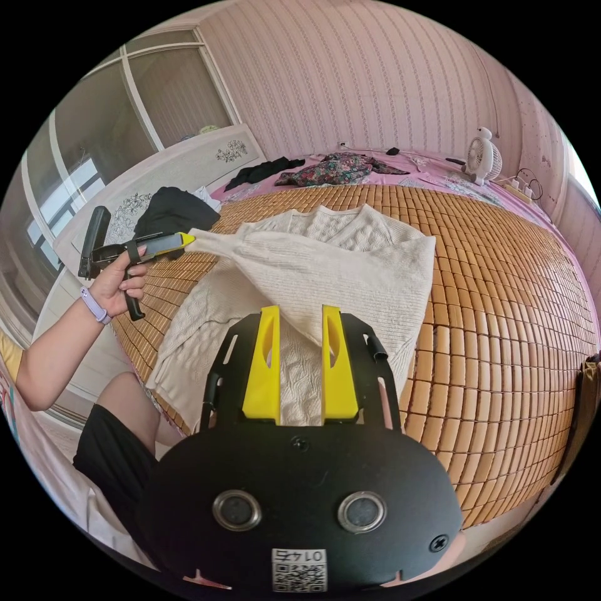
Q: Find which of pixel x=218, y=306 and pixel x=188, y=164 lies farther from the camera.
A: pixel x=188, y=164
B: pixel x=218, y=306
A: A
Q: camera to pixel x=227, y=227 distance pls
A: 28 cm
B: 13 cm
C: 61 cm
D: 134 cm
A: C
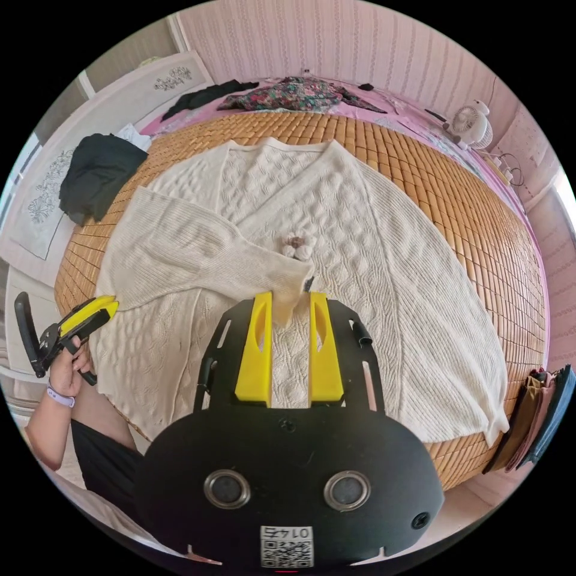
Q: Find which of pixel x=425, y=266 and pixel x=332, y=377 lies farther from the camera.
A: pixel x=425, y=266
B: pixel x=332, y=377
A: A
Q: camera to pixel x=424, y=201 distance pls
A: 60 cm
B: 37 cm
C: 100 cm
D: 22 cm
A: D
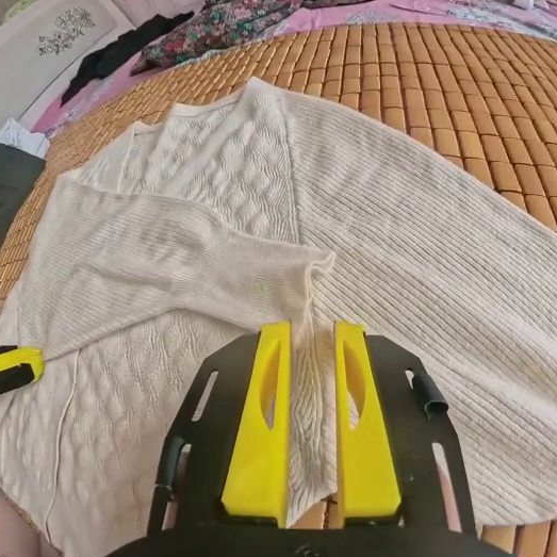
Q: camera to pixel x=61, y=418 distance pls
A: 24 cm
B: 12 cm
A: A
